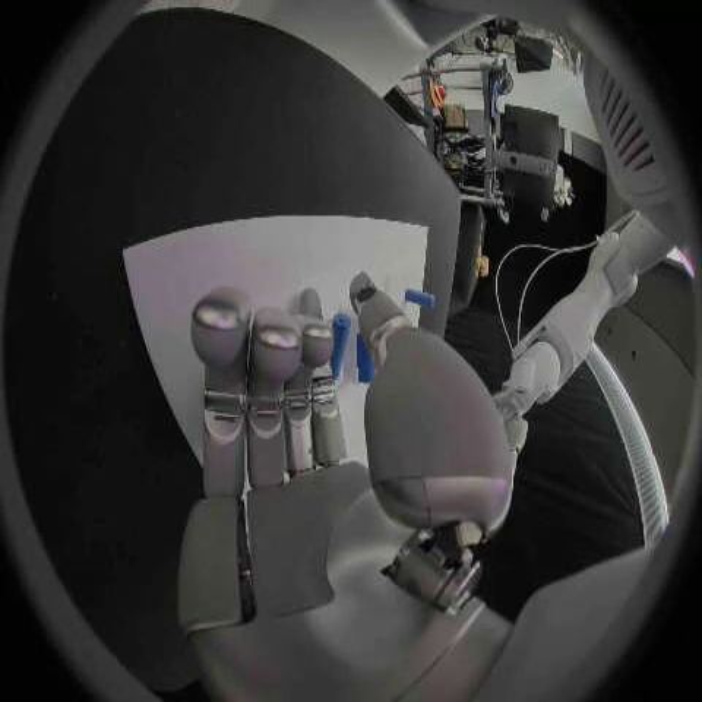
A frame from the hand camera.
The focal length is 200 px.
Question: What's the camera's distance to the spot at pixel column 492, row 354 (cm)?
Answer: 168.4cm, roughly.

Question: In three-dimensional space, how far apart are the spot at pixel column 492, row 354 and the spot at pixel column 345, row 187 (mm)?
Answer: Looks like 2161mm.

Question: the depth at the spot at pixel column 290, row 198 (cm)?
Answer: About 11.4cm.

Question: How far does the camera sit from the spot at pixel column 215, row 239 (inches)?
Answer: About 3.3in from the camera.

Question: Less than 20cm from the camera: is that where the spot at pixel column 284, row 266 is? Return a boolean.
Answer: True

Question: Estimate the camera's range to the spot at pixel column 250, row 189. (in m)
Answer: Somewhere near 0.092m.

